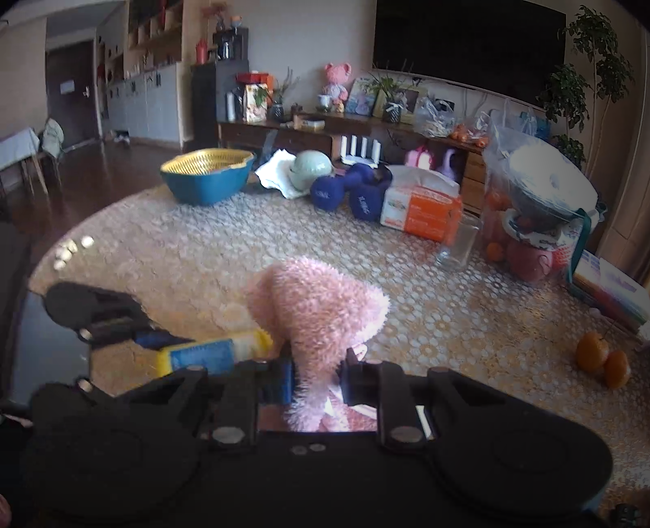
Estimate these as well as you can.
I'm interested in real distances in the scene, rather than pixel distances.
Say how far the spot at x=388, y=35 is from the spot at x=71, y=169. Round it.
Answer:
153 in
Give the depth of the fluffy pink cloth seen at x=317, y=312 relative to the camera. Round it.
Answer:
5 in
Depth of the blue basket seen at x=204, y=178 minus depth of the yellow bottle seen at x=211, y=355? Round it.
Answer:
12 in
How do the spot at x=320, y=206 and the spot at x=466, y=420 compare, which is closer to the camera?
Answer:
the spot at x=466, y=420
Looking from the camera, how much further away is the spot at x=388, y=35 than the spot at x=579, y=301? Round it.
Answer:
42 in
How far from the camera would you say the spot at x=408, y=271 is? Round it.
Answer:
16 in
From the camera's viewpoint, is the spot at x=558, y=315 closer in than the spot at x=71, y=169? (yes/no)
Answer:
yes
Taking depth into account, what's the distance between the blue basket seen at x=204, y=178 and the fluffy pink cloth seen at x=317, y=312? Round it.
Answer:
19 in
